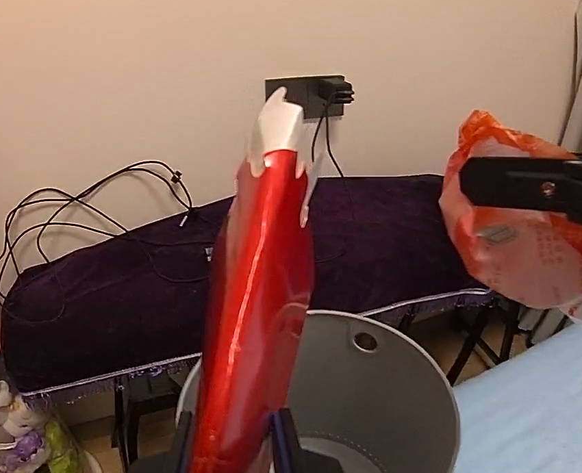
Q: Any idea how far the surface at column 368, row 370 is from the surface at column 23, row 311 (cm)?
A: 56.4 centimeters.
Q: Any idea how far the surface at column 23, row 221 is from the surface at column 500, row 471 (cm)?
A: 92.4 centimeters.
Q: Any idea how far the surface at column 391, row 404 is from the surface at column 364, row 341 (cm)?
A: 7.5 centimeters.
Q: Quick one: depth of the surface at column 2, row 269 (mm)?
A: 635 millimeters.
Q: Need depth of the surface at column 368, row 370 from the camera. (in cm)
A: 40.2 centimeters.
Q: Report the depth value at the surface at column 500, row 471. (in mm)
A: 503 millimeters.
